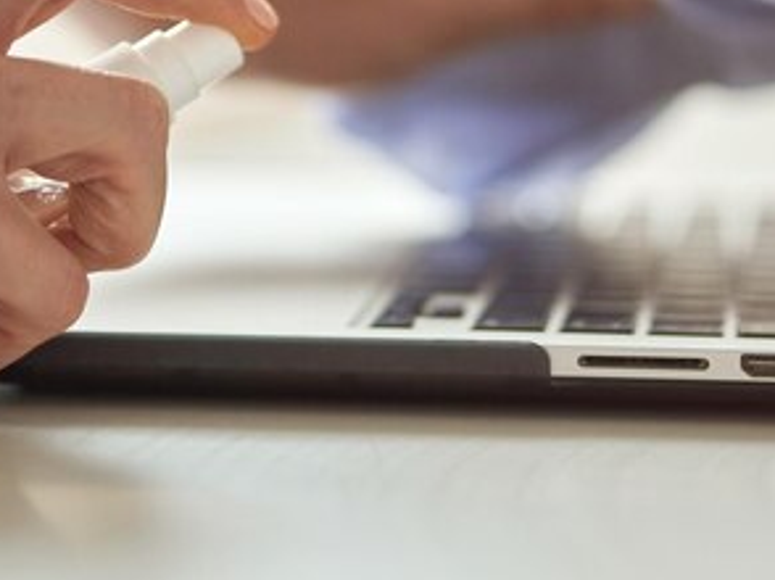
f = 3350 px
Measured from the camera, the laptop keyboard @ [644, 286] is 0.80 meters away.
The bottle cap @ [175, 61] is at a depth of 0.70 meters.
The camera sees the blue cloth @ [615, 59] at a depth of 1.01 meters.
